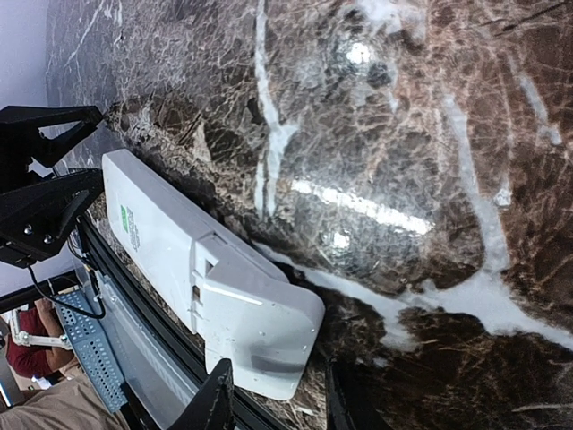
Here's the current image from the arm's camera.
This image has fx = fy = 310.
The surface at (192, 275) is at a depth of 4.3 inches.
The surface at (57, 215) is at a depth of 6.8 inches.
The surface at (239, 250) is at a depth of 3.9 inches.
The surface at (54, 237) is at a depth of 6.7 inches.
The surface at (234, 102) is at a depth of 3.6 inches.
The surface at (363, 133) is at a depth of 2.6 inches.
